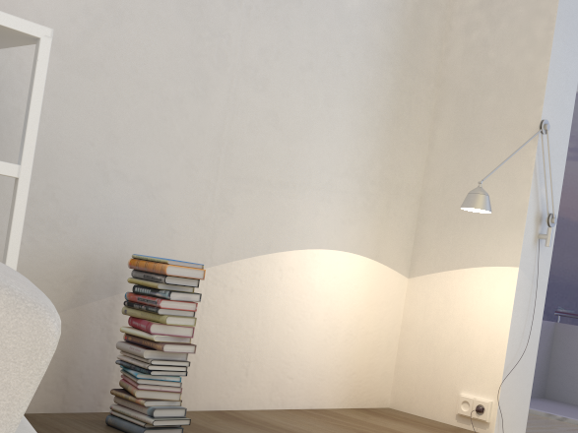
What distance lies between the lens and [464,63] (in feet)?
17.0

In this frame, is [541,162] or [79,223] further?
[541,162]

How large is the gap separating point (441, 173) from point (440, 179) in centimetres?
4

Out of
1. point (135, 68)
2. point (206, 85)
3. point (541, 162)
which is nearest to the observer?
point (135, 68)

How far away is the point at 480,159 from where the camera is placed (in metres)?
5.00

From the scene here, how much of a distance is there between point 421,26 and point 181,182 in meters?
1.98

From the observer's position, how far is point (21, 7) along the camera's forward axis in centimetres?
332

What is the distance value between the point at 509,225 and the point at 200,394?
1947mm

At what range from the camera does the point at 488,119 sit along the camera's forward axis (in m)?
5.00

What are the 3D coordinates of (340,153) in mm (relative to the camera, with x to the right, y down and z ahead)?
(273, -338, 4691)

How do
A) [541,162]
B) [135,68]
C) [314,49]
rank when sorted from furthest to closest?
[541,162] > [314,49] > [135,68]

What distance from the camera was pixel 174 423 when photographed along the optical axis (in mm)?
3342

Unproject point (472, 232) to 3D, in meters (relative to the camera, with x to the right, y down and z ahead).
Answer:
(1.04, 0.09, 4.96)

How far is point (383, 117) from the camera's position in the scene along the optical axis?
4933mm

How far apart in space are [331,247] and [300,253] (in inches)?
9.4

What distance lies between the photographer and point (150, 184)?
3802mm

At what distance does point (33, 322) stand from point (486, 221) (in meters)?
4.18

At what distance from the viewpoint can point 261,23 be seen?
13.8 feet

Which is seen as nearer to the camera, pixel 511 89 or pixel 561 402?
pixel 511 89

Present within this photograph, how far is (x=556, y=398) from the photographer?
833cm

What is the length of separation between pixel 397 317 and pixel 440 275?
364mm

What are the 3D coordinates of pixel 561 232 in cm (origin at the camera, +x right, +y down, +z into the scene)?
(342, 21, 1100)

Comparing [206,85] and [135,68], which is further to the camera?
[206,85]
